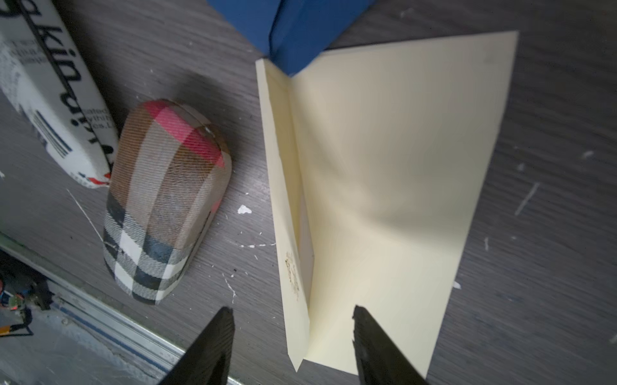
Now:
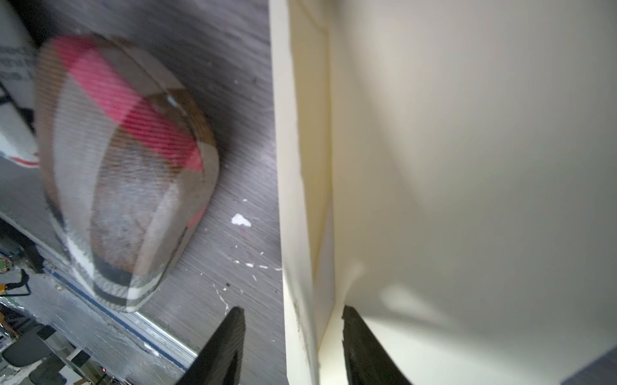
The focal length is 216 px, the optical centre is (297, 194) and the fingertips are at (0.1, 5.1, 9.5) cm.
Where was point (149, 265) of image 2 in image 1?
[185, 240]
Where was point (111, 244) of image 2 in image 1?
[163, 224]
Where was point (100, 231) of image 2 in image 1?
[157, 215]
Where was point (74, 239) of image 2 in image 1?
[129, 231]
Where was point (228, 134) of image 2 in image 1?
[235, 150]
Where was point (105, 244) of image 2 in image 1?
[158, 225]
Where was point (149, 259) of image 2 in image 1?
[187, 232]
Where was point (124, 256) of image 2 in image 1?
[171, 232]
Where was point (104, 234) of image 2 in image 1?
[159, 216]
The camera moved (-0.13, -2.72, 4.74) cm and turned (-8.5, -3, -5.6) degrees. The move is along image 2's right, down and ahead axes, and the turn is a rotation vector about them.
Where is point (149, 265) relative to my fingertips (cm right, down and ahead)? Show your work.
Same point in image 1: (185, 240)
Lens distortion: small
Without the rotation = (185, 240) rotated by (8.5, 3, 5.6) degrees = (198, 197)
Parallax in y = 197 - 265 = -68 px
Pixels from centre = 197 - 194 = 3 px
Depth = (focal length × move down - pixels from centre × move ahead) / parallax = (216 × (-2.72) - 3 × 4.74) / (-68) = (-587.52 - 14.22) / (-68) = -601.74 / (-68) = 8.8 cm
Right of the camera ≈ -6.0 cm
Down from the camera ≈ 2.7 cm
Offset = (right, down, depth) - fingertips = (-6.0, 2.7, 8.8) - (0.1, 5.1, 9.5) = (-6.1, -2.4, -0.7) cm
Between the fingers? no
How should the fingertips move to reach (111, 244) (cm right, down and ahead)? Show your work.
Same point in image 1: (163, 224)
Lens distortion: small
Without the rotation = (163, 224) rotated by (8.5, 3, 5.6) degrees = (178, 179)
Parallax in x = 178 - 111 = 67 px
Pixels from centre = 178 - 297 = -119 px
Depth = (focal length × move right - pixels from centre × move ahead) / parallax = (216 × (-0.13) - (-119) × 4.74) / 67 = (-28.08 - (-564.06)) / 67 = 535.98 / 67 = 8.0 cm
Right of the camera ≈ -6.9 cm
Down from the camera ≈ 1.7 cm
Offset = (right, down, depth) - fingertips = (-6.9, 1.7, 8.0) - (0.1, 5.1, 9.5) = (-7.0, -3.4, -1.5) cm
Between the fingers? no
